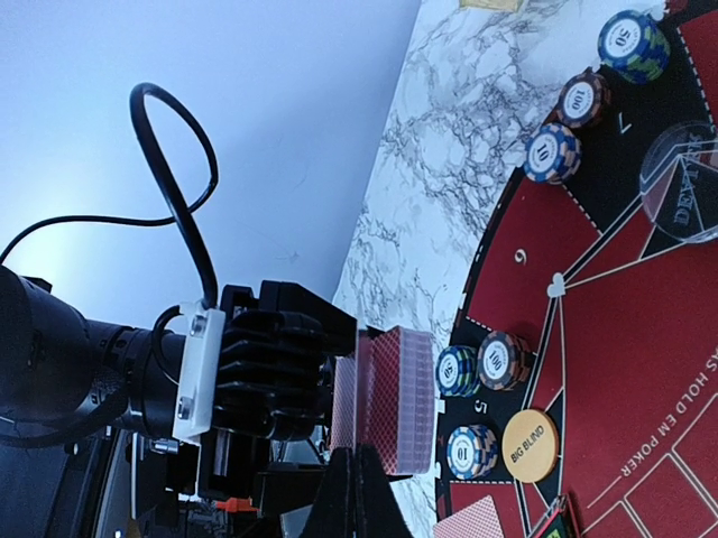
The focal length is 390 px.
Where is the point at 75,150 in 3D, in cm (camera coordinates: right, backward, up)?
(-47.1, -53.1, 19.8)

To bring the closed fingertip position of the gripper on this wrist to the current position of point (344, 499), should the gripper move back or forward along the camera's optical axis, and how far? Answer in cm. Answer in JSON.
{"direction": "back", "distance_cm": 2.5}

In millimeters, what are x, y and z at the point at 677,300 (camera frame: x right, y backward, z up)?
(158, -140, -17)

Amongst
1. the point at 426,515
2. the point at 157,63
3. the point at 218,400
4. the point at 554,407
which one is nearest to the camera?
the point at 218,400

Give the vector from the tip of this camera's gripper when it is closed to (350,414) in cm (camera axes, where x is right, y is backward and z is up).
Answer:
(-0.1, -9.5, -2.4)

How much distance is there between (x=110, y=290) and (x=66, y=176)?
9.29 inches

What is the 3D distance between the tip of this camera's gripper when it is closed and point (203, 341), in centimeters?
5.4

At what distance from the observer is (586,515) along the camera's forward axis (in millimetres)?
155

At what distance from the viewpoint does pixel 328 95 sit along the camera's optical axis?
1.909ft

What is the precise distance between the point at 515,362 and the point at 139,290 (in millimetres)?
673

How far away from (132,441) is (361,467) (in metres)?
1.032

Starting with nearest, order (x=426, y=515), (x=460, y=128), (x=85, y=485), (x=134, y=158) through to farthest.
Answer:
(x=426, y=515)
(x=460, y=128)
(x=134, y=158)
(x=85, y=485)

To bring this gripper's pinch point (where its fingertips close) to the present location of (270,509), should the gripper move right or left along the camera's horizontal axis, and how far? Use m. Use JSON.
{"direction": "left", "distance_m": 0.035}

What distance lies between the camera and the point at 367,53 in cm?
56.1

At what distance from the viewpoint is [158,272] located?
65.9 cm

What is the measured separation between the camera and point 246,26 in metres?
0.508

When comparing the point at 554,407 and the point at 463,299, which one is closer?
the point at 554,407

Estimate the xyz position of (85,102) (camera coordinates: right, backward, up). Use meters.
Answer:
(-0.437, -0.499, 0.271)

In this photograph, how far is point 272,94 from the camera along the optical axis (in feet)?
1.855

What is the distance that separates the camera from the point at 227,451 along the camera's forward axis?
0.488 ft

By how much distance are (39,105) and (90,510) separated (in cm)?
511.3

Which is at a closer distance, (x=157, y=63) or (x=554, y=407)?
(x=554, y=407)

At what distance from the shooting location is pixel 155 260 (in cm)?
64.9

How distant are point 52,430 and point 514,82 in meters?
0.395

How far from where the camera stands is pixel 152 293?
0.675 m

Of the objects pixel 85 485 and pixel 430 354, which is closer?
pixel 430 354

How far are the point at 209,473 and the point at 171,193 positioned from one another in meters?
0.121
